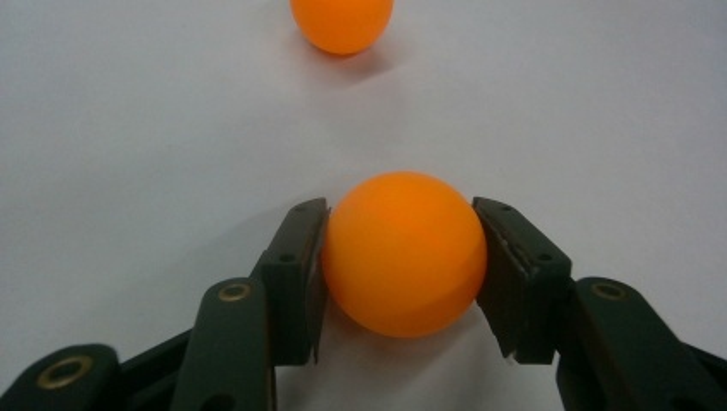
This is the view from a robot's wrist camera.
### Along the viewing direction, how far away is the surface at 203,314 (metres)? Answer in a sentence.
From the viewpoint of this photo, the surface at 203,314 is 0.061 m away.

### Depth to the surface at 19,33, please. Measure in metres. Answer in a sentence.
The camera is separated from the surface at 19,33 by 0.138 m.

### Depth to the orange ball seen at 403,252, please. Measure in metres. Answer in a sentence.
From the viewpoint of this photo, the orange ball seen at 403,252 is 0.068 m away.

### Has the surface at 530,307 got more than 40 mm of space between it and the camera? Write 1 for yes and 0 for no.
1

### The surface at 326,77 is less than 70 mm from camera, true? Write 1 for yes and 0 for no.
0

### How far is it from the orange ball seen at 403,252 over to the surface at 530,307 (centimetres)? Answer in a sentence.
As the crow flies, the orange ball seen at 403,252 to the surface at 530,307 is 2.5 cm.

